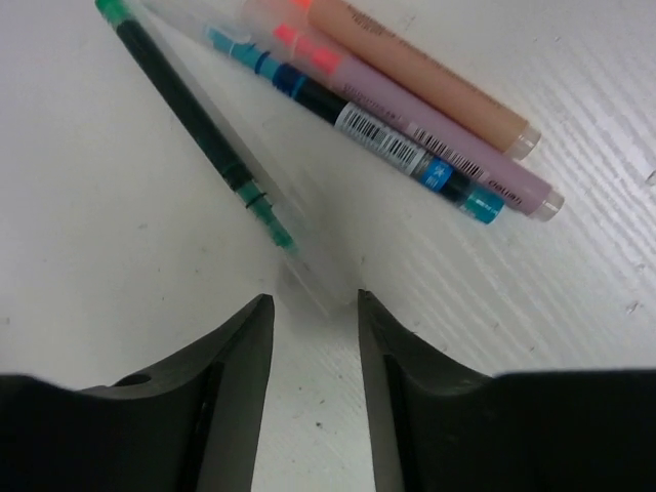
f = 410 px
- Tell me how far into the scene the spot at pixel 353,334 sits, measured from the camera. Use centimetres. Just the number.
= 15.6
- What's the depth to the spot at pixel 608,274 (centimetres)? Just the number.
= 13.0
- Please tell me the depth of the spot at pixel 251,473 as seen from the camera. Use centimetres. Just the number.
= 10.7
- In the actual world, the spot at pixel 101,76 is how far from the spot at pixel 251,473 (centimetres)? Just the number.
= 15.3
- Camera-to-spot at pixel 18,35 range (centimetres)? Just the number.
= 16.2
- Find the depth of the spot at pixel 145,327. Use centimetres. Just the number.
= 17.9
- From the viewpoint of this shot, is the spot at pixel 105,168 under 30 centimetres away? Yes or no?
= yes
